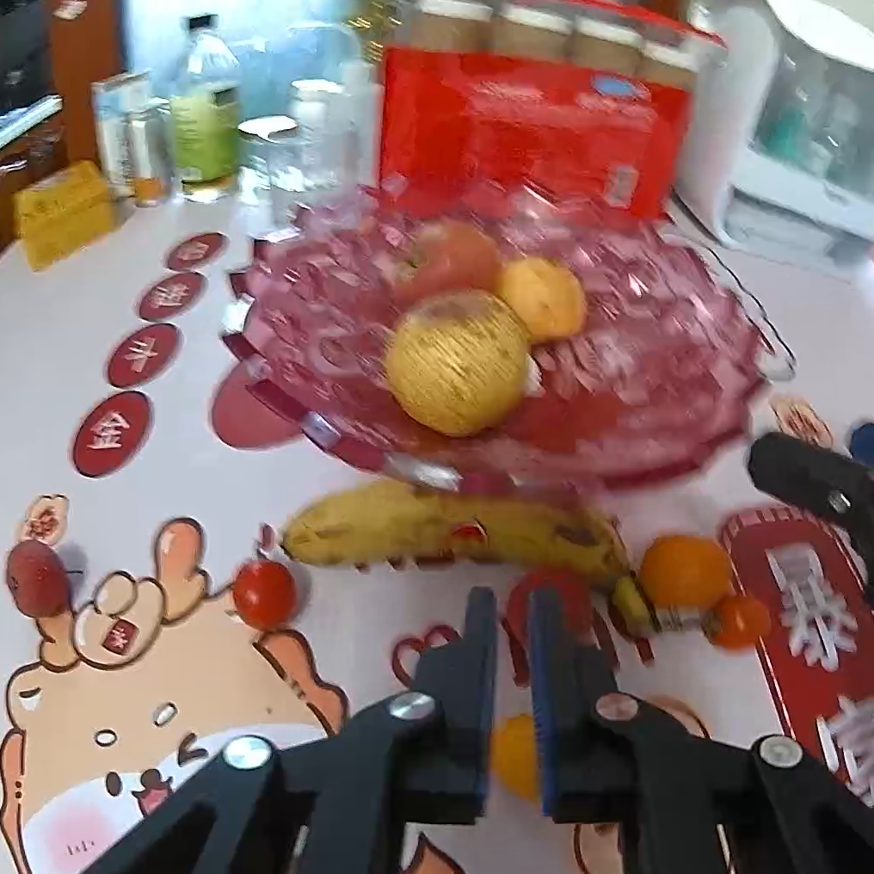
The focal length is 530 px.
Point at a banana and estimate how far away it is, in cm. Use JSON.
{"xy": [384, 519], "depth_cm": 20.2}
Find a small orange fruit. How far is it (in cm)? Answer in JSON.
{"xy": [686, 573], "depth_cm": 20.4}
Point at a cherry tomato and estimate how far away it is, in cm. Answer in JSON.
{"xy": [265, 588], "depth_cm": 18.3}
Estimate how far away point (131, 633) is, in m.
0.179
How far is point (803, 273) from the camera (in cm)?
49.6
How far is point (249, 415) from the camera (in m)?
0.260
